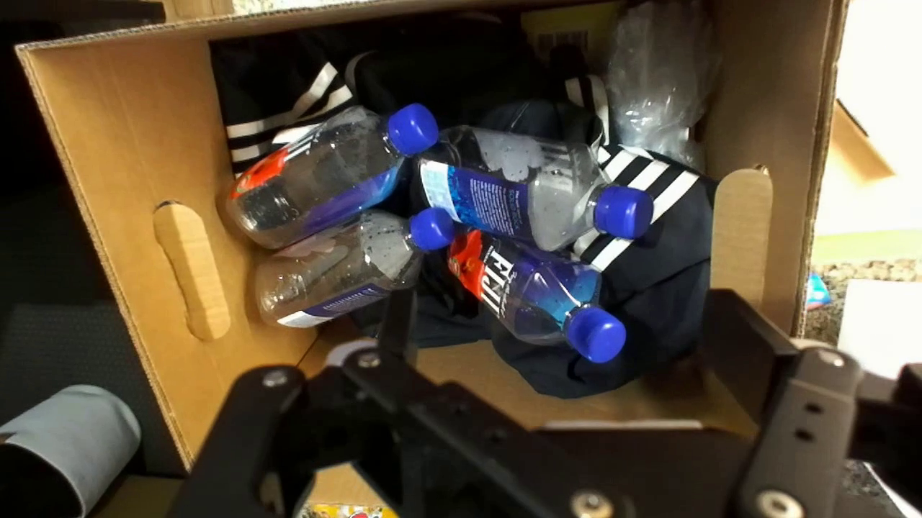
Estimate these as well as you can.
Input: Suppose the length of the blue cap @ column 411, row 123 minus the length of the bottle @ column 325, row 178 came out above zero. Must something have gone wrong?
A) yes
B) no
Output: A
Input: If someone wrote a minus sign in front of their answer for the length of the bottle @ column 325, row 178 minus the length of the blue cap @ column 411, row 123, did they err?
A) no
B) yes
Output: B
